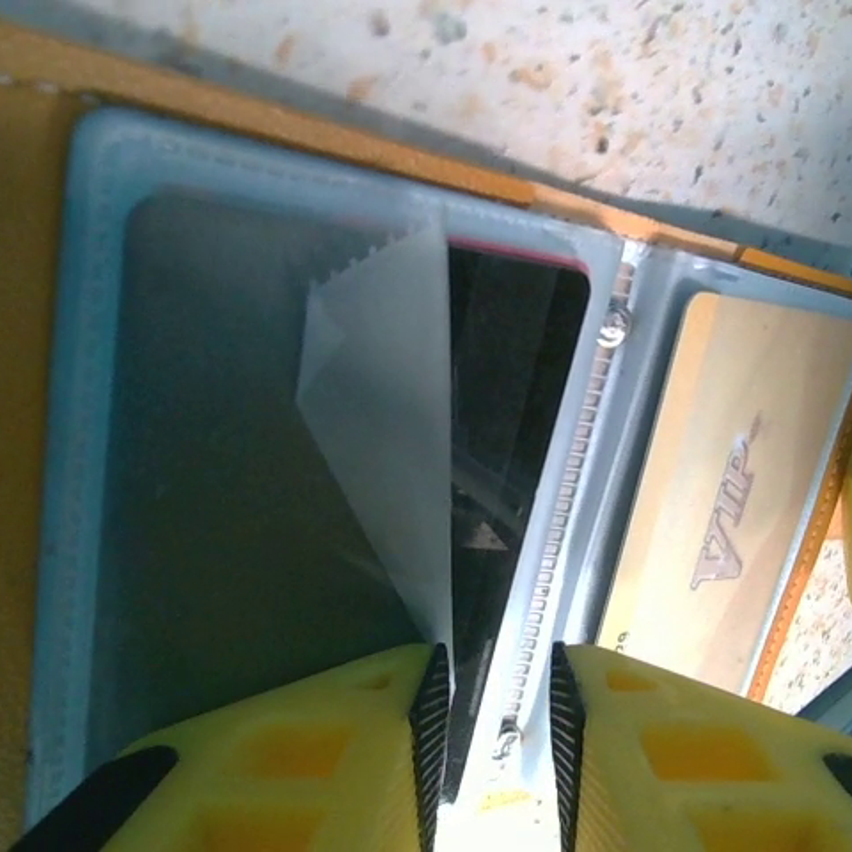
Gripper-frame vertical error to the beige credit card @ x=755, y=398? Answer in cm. Go 2.0 centimetres up.
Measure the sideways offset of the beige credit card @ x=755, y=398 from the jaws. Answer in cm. Just about 4.6 centimetres to the right.
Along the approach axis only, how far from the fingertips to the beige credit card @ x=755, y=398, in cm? Close to 4.7 centimetres.
